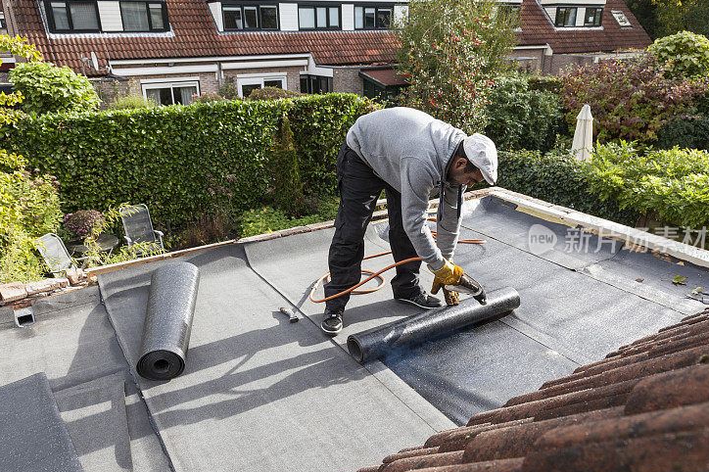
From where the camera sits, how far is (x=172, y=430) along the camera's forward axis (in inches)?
105

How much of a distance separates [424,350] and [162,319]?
1.90m

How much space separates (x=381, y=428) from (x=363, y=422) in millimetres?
112

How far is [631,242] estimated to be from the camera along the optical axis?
4873 mm

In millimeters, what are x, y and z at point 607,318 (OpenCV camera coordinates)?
(2013, 659, 3753)

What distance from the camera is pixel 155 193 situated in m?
7.03

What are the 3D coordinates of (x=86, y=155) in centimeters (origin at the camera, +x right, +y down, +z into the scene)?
(-361, -109, 636)

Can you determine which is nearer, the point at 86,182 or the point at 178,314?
the point at 178,314

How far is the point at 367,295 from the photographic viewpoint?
4.32m

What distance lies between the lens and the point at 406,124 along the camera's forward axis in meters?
3.25

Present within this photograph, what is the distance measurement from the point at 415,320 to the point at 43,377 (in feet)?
7.78

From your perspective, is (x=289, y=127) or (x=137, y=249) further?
(x=289, y=127)

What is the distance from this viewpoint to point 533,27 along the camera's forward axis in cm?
1947

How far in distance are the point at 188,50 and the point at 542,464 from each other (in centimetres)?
1512

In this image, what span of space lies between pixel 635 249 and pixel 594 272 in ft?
2.26

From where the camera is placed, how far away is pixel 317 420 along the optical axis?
277cm

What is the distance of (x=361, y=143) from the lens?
356cm

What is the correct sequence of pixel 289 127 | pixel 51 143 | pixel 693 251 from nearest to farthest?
pixel 693 251 → pixel 51 143 → pixel 289 127

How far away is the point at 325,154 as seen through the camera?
8127 mm

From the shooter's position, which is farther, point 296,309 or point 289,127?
point 289,127

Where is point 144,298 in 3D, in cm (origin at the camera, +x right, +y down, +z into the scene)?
(-185, 55, 415)

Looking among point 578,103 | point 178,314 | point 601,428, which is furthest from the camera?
point 578,103

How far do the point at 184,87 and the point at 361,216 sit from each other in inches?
478
